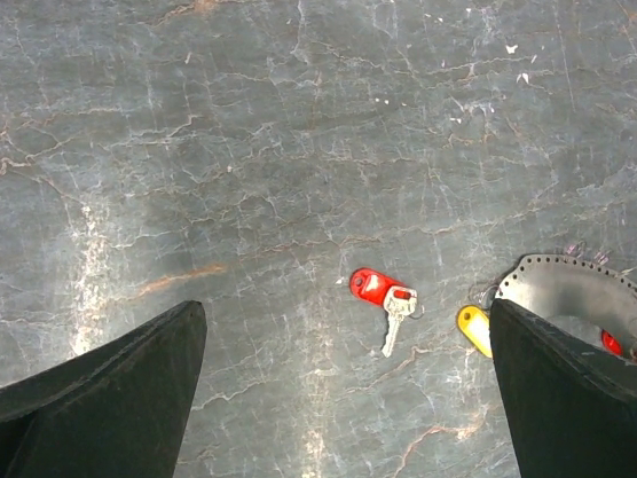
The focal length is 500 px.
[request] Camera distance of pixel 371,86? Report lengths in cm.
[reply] roughly 34.9 centimeters
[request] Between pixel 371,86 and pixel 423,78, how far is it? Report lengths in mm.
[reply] roughly 42 millimeters
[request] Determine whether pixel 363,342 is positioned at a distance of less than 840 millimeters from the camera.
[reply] yes
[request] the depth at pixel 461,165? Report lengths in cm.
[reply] roughly 37.1 centimeters
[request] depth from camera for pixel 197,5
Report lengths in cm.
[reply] roughly 31.5 centimeters
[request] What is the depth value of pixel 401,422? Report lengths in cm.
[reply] roughly 36.5 centimeters
